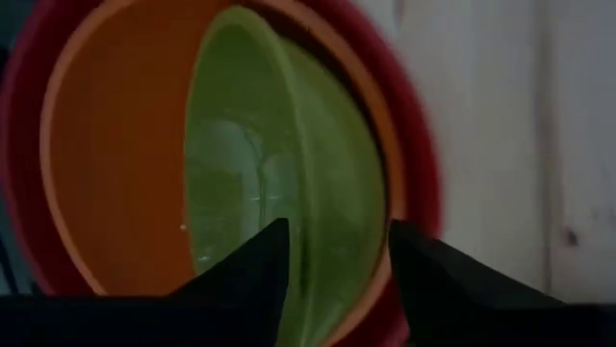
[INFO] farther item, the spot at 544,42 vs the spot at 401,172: The spot at 544,42.
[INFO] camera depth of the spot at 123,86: 20.3cm.
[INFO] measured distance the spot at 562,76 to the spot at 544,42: 2.5cm.
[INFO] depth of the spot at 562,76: 20.2cm.
